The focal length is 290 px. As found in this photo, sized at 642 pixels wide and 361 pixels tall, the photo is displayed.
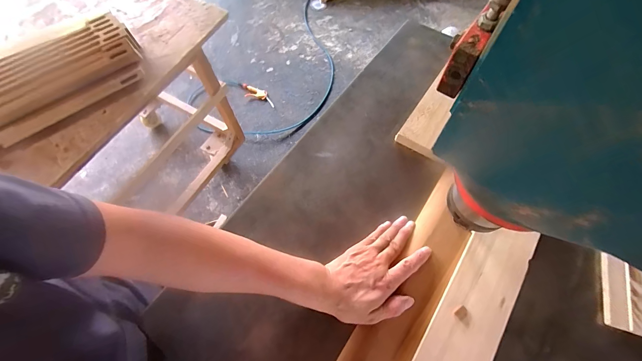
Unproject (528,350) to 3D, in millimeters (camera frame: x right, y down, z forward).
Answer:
(282, 231, 394)

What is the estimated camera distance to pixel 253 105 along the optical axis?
1.757 metres

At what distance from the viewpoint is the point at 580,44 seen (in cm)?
12.4

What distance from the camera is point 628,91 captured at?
0.124 m

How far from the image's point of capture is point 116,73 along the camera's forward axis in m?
0.775

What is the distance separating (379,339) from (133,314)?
0.357m

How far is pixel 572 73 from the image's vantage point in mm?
133

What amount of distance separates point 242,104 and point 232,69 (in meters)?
0.384

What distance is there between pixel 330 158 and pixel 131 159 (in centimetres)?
166.6

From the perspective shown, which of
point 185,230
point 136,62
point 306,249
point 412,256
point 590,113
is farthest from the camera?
point 136,62

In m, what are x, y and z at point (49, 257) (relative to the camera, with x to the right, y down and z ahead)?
(-0.235, 0.067, 0.251)

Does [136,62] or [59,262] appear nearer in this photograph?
[59,262]

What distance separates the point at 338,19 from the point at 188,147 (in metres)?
1.329

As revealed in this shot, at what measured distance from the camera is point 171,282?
34.4 centimetres

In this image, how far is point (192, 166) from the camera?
1.639 m

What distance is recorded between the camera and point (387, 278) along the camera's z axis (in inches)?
15.40

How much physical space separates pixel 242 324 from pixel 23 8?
1.343m

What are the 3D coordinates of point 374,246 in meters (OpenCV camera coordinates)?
(0.078, 0.097, 0.425)

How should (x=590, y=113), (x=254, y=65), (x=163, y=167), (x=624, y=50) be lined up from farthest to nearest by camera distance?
(x=254, y=65) → (x=163, y=167) → (x=590, y=113) → (x=624, y=50)

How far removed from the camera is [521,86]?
0.151 m

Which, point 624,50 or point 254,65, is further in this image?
point 254,65

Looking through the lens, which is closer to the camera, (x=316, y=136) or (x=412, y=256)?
(x=412, y=256)

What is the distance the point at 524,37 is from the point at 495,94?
0.112 feet
